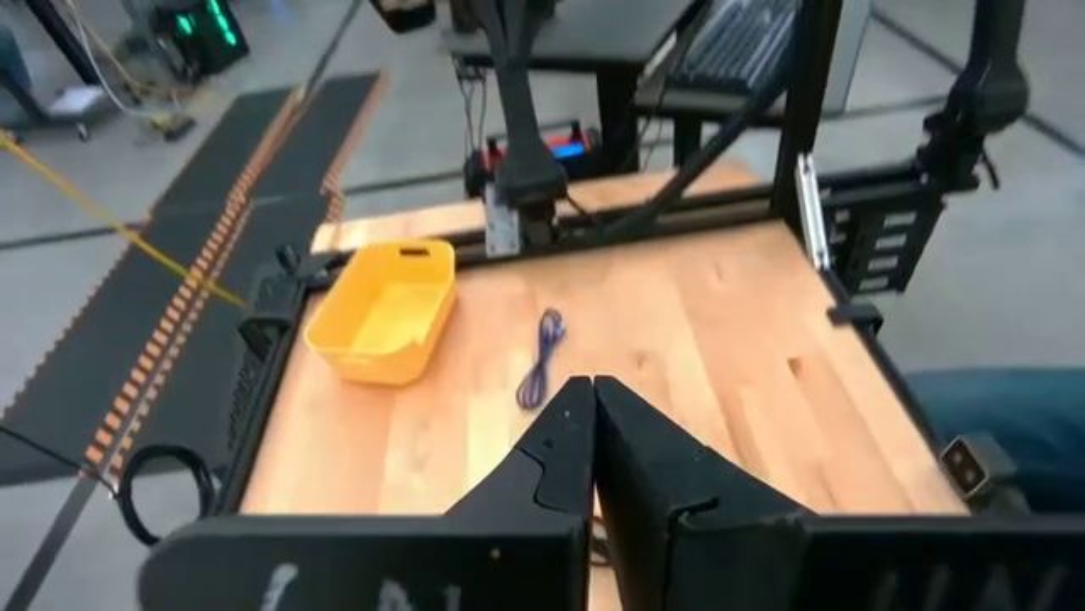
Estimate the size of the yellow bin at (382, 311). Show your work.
True size ≈ 21.8 cm
Edges: (347, 381), (426, 239)
Size in pixels = sqrt((426 - 347)^2 + (381 - 239)^2) = 162 px
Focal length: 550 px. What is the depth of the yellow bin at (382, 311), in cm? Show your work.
Depth = focal length * true size / size in pixels = 550 * 21.8 / 162 = 74.0 cm
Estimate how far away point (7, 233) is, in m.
2.766
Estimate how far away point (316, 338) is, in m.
0.663
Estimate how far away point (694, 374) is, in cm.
63.1
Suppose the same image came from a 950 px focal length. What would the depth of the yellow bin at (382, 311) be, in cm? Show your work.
Depth = focal length * true size / size in pixels = 950 * 21.8 / 162 = 127.8 cm
